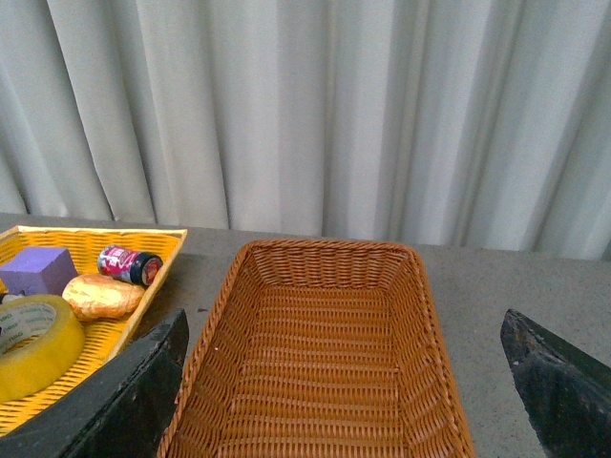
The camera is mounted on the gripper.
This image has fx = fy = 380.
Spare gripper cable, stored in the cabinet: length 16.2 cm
1. Would you say the tape at (34,347) lies more than 7 inches from where the camera is? (Y/N)
Y
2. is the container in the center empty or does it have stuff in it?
It's empty.
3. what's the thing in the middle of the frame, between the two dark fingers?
a brown basket
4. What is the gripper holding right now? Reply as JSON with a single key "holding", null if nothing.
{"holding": null}
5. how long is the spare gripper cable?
16.2 cm
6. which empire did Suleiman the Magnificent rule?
the Ottoman Empire
